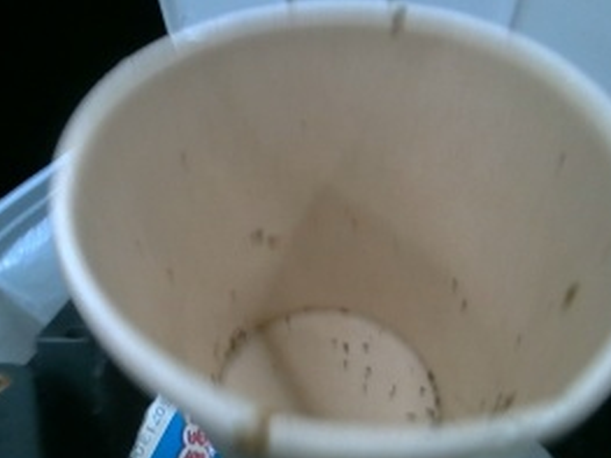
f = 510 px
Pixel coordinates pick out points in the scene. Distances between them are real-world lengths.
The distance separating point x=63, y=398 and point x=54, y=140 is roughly 1.422 m.
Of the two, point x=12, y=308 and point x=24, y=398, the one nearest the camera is point x=24, y=398.
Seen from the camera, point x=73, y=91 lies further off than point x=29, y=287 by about 1.068 m.
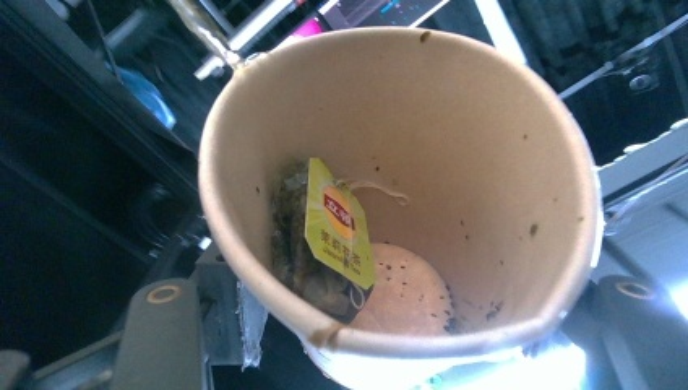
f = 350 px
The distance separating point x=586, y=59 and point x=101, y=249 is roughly 2.966 m.
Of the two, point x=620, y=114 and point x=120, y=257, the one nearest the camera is point x=120, y=257.
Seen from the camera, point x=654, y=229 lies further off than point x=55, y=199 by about 1.582 m.
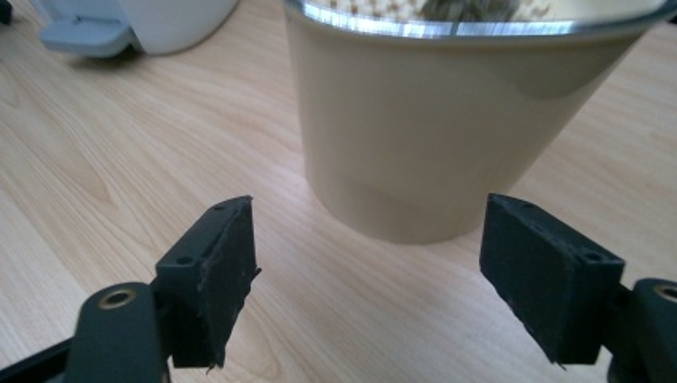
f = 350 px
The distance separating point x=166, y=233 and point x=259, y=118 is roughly 0.108 m.
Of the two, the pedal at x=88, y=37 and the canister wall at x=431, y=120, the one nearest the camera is the canister wall.
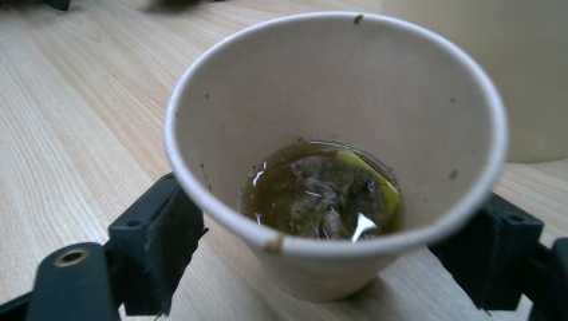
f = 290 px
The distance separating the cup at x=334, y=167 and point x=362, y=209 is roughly 0.017 m.
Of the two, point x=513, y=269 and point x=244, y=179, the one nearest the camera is point x=513, y=269.
